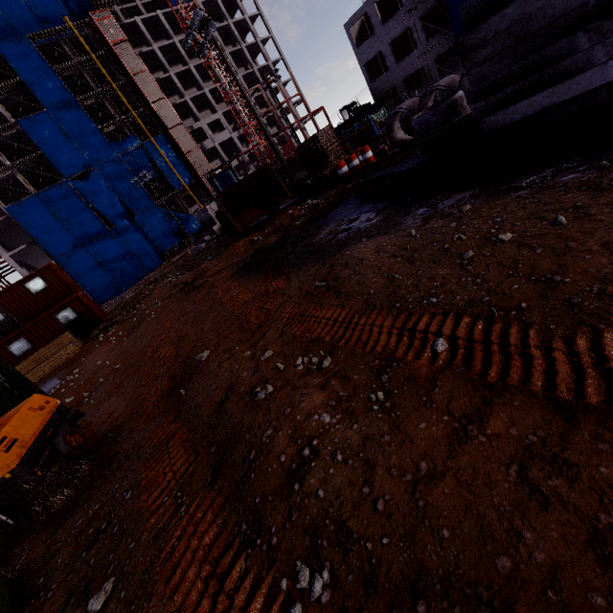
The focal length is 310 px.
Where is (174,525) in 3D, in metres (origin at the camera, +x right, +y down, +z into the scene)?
(-1.22, 2.03, 2.85)

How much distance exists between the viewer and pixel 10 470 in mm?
4156

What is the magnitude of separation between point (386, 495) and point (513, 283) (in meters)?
2.57

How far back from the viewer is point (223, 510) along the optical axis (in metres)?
2.72

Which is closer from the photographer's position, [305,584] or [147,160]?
[305,584]

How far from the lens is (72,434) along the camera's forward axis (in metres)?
5.31

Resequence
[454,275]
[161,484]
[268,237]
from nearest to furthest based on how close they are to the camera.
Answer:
[161,484], [454,275], [268,237]

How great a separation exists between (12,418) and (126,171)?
5221 centimetres

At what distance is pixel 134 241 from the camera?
47.4 m

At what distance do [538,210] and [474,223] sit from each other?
79cm

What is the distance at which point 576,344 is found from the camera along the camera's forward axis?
88.5 inches

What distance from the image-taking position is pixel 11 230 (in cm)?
4628

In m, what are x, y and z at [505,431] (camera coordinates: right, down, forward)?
(1.37, 0.86, 2.12)

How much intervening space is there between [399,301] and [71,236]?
52.8 m

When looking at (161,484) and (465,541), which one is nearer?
(465,541)

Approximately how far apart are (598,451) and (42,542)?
5.83 metres

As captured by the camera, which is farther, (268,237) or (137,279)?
(137,279)

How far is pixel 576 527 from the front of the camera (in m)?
1.58

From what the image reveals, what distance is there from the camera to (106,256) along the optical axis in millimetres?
45438

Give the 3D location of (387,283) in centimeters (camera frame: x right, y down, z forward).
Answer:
(119, -33, 450)

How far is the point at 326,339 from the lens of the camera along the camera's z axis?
13.5ft

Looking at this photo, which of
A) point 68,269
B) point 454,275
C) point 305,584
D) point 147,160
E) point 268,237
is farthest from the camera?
point 147,160

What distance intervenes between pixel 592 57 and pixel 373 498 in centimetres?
736
